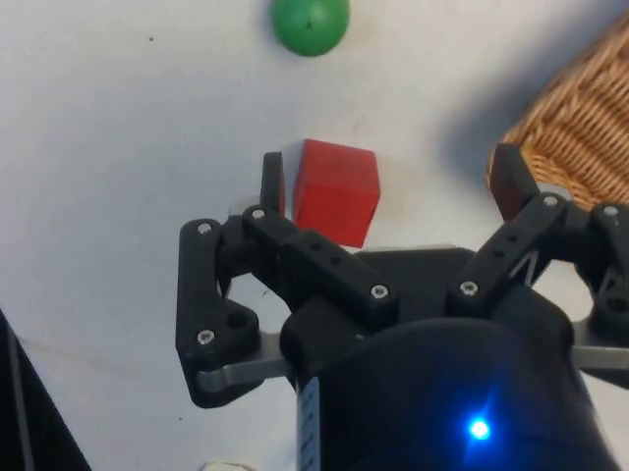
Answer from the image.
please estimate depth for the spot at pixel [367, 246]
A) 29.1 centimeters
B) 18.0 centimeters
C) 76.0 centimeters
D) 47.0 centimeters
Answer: D
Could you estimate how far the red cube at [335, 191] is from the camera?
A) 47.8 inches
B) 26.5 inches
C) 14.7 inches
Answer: C
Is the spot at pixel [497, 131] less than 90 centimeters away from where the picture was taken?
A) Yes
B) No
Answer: A
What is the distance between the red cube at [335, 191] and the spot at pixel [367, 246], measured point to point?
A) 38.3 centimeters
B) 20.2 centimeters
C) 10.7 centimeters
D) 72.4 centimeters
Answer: C
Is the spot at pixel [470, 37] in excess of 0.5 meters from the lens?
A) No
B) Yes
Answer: A
